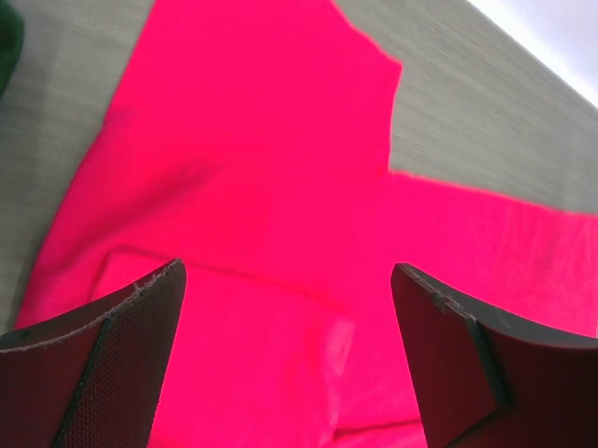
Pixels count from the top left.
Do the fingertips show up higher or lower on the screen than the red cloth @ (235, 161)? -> The fingertips are lower in the 2D image.
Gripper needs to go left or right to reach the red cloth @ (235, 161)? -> Left, no doubt.
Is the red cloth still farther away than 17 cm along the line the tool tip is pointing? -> No
